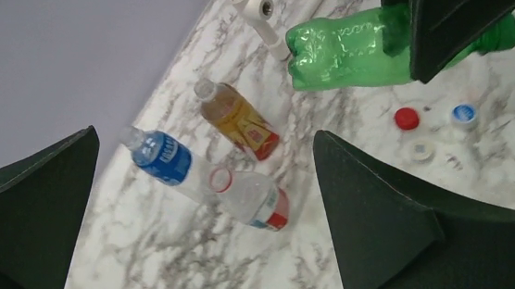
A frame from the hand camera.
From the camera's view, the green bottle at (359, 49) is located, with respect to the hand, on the right.
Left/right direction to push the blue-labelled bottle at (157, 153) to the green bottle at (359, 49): right.
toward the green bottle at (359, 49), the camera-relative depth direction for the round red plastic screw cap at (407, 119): closer
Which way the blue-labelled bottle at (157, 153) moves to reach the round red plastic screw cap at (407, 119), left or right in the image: right.
